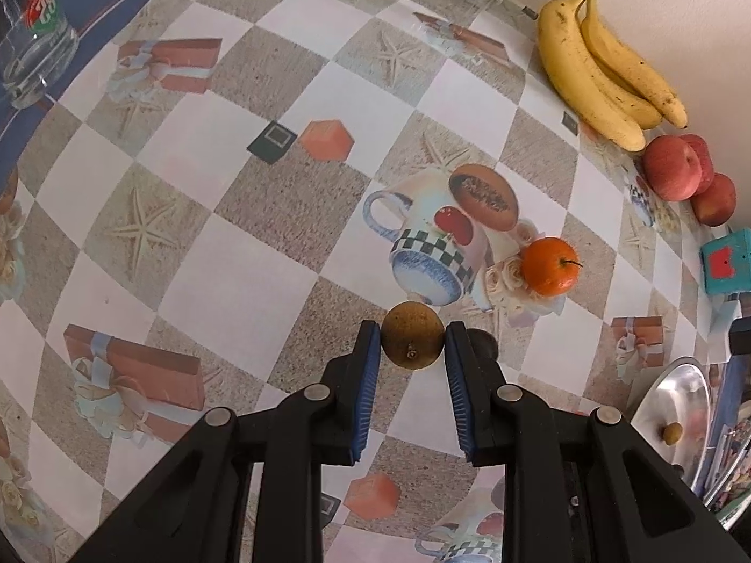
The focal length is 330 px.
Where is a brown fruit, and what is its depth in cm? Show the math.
Location: (412, 341)
Edge pixels: (409, 369), (415, 301)
Span in pixels = sqrt((415 - 409)**2 + (369 - 301)**2) = 68 px
Real span ~ 2.6 cm
Depth = focal length * real span / span in pixels = 330 * 2.6 / 68 = 12.6 cm
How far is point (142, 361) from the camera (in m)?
0.118
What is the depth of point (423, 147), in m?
0.199
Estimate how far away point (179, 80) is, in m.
0.155
